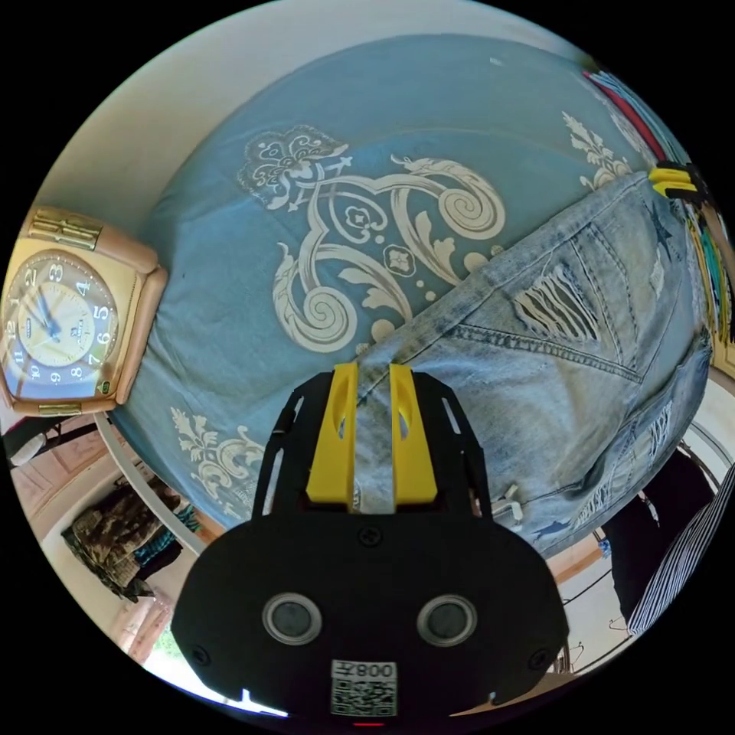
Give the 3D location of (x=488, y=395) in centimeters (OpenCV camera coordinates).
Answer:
(11.6, 2.0, 19.2)

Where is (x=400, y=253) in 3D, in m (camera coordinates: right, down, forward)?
(0.027, -0.108, 0.174)

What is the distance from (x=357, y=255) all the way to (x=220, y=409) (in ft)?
0.830

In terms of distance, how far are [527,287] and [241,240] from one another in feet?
0.962

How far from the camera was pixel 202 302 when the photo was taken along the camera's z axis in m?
0.204

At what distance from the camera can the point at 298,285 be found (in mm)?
191

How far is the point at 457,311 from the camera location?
17.7 centimetres

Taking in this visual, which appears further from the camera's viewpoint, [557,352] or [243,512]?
[243,512]

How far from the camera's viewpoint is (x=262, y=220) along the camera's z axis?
17.3 cm

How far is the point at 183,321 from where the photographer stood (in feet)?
0.703

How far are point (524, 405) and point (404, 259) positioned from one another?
0.186 meters

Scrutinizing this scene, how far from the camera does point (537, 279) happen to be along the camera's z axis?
0.516 ft

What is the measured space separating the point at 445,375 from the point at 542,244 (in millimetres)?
169

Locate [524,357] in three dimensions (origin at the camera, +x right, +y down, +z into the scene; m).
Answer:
(0.144, -0.016, 0.172)

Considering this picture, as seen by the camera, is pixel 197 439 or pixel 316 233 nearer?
pixel 316 233

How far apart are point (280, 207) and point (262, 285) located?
0.084 meters

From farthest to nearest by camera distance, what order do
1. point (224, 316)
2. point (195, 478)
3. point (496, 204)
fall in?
1. point (195, 478)
2. point (224, 316)
3. point (496, 204)

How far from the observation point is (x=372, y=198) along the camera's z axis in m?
0.160

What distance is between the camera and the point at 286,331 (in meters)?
0.206

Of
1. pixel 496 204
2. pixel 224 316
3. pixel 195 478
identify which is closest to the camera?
pixel 496 204

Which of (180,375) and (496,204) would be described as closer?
(496,204)

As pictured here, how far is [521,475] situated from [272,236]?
0.390 meters

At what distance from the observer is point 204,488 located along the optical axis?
31.1 cm
